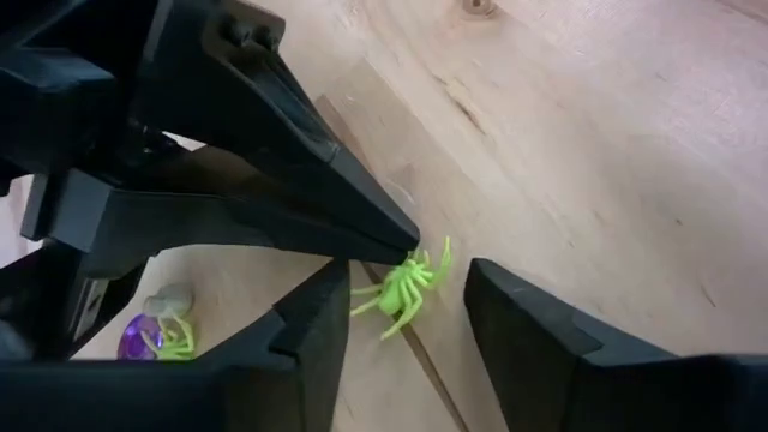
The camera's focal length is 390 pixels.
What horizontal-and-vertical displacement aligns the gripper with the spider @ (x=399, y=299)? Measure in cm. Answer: Left by 0.6 cm, down by 0.6 cm.
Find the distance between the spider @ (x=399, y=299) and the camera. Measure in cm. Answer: Approximately 11.1 cm.
